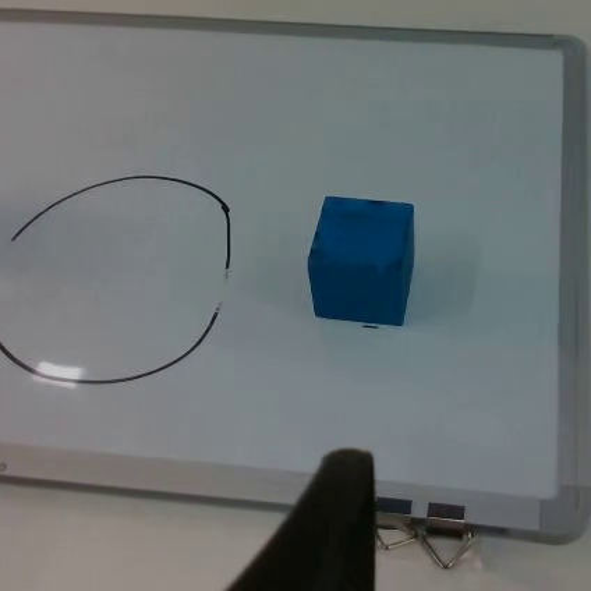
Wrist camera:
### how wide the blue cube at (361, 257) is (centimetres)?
5.8 centimetres

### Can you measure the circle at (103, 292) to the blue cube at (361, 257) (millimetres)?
167 millimetres

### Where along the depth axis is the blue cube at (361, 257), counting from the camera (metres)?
0.443 metres

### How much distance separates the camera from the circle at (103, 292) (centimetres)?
50.2 centimetres

